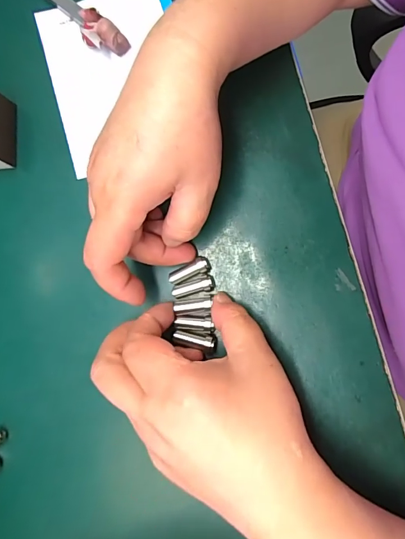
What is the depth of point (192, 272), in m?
0.249
